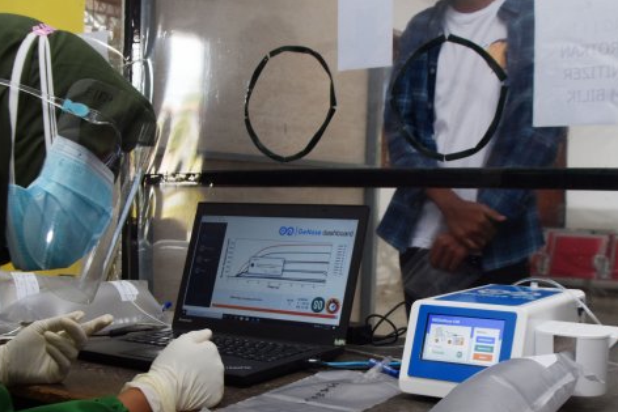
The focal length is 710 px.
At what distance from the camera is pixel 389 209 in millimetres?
1470

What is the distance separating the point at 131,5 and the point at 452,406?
54.8 inches

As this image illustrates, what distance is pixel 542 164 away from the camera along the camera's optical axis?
1.29 m

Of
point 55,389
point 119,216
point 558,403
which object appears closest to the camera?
point 558,403

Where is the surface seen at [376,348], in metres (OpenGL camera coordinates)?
(0.12, -0.26, -1.29)

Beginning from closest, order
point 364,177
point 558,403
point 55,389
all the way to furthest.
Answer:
point 558,403, point 55,389, point 364,177

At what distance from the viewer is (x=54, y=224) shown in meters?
0.91

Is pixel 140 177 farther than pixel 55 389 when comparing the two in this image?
Yes

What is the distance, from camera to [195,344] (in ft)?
3.21

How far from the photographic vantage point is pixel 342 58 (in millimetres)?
1489

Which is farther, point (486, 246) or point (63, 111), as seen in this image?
point (486, 246)

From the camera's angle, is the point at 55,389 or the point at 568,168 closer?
the point at 55,389

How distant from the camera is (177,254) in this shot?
174cm

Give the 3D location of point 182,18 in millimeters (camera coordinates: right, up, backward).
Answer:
(-310, 458, -1740)

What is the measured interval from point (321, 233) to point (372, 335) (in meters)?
0.23

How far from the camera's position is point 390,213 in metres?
1.47

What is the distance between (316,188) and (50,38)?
0.78m

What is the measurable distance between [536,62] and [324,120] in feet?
1.45

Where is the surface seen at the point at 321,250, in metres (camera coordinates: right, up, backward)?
(0.02, -0.08, -1.27)

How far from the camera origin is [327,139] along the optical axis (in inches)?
60.0

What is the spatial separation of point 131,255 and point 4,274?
1.03 ft

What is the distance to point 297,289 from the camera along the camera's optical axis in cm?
127

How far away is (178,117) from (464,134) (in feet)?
2.32
